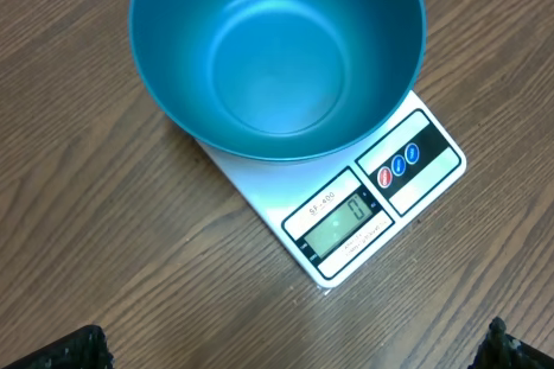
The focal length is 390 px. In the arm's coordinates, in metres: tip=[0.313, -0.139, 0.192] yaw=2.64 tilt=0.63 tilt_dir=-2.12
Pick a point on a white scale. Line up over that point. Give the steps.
White scale: at (336, 201)
Where the gripper would land: (288, 302)
Error right in the image ≈ 0.033 m
Error up in the image ≈ 0.074 m
Image right, in the arm's axes = (cos(yaw), sin(yaw)) = (cos(2.64), sin(2.64)) = (-0.877, 0.481)
Image up, in the arm's axes = (-sin(yaw), cos(yaw)) = (-0.481, -0.877)
Move = error right * image right + error up * image up = 0.033 * (-0.877, 0.481) + 0.074 * (-0.481, -0.877) = (-0.065, -0.049) m
Goal = tip + move = (0.313, -0.139) + (-0.065, -0.049) = (0.248, -0.188) m
Length of the move = sqrt((-0.065)^2 + (-0.049)^2) = 0.081 m
Lined up before moving (within 0.02 m)? 0.081 >= 0.02, so no
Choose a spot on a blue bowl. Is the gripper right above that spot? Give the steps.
Blue bowl: at (278, 74)
Where the gripper would land: (288, 302)
Error right in the image ≈ -0.010 m
Error up in the image ≈ 0.162 m
Image right, in the arm's axes = (cos(yaw), sin(yaw)) = (cos(2.64), sin(2.64)) = (-0.877, 0.481)
Image up, in the arm's axes = (-sin(yaw), cos(yaw)) = (-0.481, -0.877)
Move = error right * image right + error up * image up = -0.010 * (-0.877, 0.481) + 0.162 * (-0.481, -0.877) = (-0.069, -0.147) m
Goal = tip + move = (0.313, -0.139) + (-0.069, -0.147) = (0.244, -0.286) m
Length of the move = sqrt((-0.069)^2 + (-0.147)^2) = 0.162 m
Lined up (within 0.02 m)? 0.162 >= 0.02, so no
